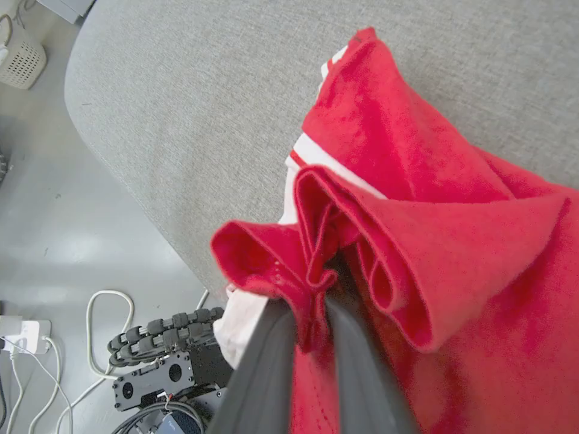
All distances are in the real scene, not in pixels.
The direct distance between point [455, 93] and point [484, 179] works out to 6 centimeters.
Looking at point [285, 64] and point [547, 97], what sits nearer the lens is point [547, 97].
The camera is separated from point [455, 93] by 13 centimeters.
